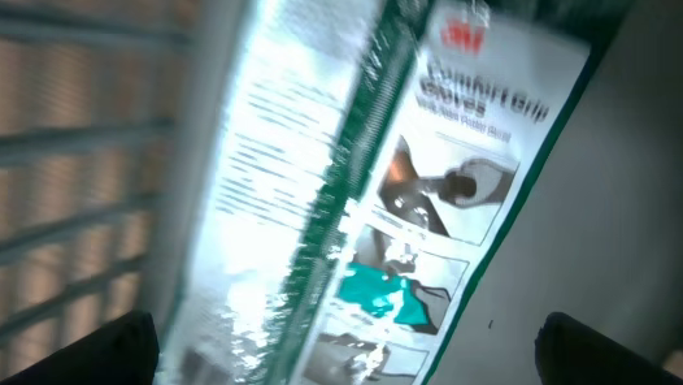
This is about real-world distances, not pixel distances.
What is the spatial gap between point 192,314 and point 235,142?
3.88 inches

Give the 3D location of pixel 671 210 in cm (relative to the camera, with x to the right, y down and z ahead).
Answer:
(16.1, 0.8, 20.3)

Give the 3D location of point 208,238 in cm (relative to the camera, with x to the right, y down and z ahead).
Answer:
(-6.7, 2.3, 21.2)

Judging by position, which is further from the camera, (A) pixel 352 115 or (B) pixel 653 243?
(B) pixel 653 243

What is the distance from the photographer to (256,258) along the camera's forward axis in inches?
8.17

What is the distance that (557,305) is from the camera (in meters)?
0.23

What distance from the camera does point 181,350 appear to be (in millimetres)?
236

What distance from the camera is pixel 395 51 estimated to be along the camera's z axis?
0.17 m

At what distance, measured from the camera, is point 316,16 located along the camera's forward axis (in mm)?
172

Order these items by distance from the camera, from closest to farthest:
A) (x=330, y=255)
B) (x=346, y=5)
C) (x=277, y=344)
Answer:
1. (x=346, y=5)
2. (x=330, y=255)
3. (x=277, y=344)

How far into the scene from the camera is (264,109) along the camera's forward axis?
0.614ft

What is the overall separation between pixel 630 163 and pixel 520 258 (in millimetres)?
70

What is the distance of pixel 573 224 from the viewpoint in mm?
214

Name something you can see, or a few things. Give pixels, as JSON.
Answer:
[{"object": "pack", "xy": [446, 173]}]

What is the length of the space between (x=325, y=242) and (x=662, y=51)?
0.575 feet

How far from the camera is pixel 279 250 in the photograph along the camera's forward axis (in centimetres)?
20.3

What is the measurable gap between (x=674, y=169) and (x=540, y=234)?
67mm

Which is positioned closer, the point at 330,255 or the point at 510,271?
the point at 330,255
